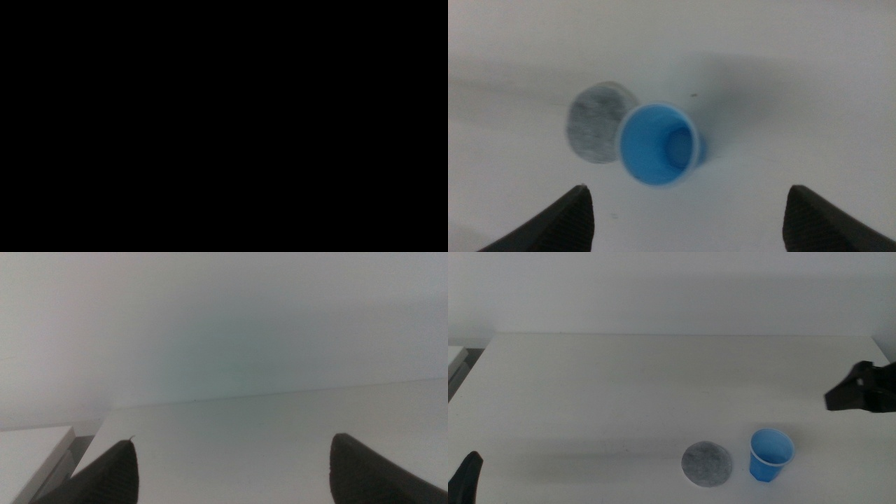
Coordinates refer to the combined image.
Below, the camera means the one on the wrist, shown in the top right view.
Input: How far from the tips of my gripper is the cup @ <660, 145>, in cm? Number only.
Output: 19.7
